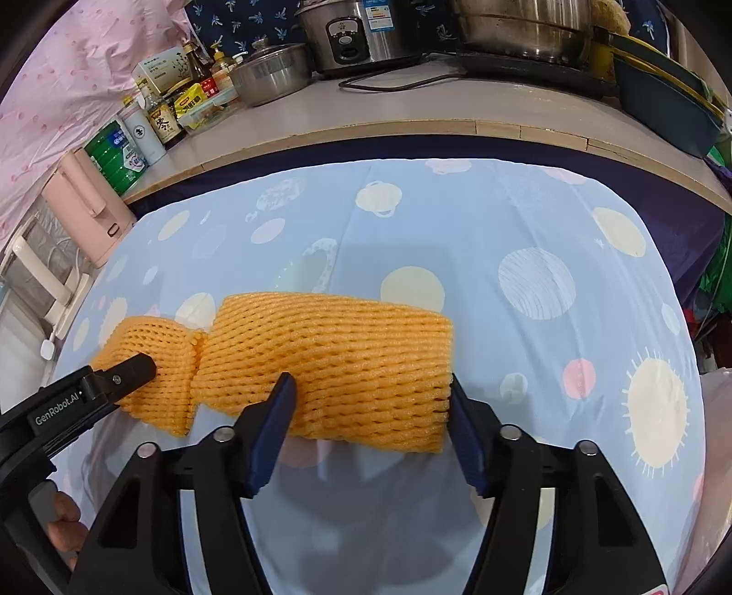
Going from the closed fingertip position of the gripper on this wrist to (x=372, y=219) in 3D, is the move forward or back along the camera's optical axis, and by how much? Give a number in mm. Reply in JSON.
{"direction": "forward", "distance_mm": 52}

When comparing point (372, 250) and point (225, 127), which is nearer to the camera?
point (372, 250)

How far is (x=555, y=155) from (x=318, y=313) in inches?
10.17

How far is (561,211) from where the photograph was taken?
0.526 feet

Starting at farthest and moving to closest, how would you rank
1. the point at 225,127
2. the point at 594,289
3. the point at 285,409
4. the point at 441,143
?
the point at 225,127 > the point at 441,143 > the point at 594,289 > the point at 285,409

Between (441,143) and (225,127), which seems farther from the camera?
(225,127)

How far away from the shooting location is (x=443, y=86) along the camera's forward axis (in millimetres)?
285

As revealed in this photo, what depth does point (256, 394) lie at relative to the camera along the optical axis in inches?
4.66

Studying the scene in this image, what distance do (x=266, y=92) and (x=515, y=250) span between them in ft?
1.888

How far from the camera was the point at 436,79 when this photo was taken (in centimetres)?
29.1

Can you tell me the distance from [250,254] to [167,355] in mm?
95

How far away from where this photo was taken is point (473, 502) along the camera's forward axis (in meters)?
0.089

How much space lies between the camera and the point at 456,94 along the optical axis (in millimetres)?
259

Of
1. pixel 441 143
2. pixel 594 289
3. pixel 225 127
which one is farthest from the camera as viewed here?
pixel 225 127

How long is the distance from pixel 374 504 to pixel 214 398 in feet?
0.302

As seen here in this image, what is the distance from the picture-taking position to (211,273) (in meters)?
0.196

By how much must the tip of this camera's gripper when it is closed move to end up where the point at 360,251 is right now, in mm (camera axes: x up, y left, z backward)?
(70, 5, -38)

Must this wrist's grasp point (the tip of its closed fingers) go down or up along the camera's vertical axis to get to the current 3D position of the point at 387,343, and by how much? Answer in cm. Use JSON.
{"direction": "up", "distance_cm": 2.2}

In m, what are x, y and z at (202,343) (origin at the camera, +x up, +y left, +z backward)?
(-0.020, 0.096, -0.144)

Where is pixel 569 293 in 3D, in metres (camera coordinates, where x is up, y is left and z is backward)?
(0.008, -0.109, -0.125)

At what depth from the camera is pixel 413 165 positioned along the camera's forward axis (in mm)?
214

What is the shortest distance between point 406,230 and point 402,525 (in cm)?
15.7

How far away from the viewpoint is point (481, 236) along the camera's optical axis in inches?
6.15

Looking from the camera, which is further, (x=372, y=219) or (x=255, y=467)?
(x=372, y=219)

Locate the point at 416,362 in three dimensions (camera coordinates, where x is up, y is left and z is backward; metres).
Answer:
(-0.021, -0.019, -0.109)

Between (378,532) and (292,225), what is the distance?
198mm

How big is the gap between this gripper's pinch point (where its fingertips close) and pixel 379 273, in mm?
61
